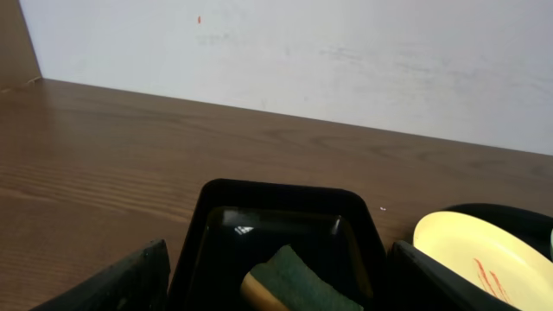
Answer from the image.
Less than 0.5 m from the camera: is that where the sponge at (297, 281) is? yes
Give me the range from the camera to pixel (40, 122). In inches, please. Maybe 18.0 in.
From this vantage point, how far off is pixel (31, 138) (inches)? About 16.3 in.
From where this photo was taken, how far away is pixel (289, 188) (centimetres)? 33.0 cm from the camera.
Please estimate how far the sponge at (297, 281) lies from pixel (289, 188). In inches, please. Estimated: 4.5 in.
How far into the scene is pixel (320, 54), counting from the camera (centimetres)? Maybe 54.3 cm.
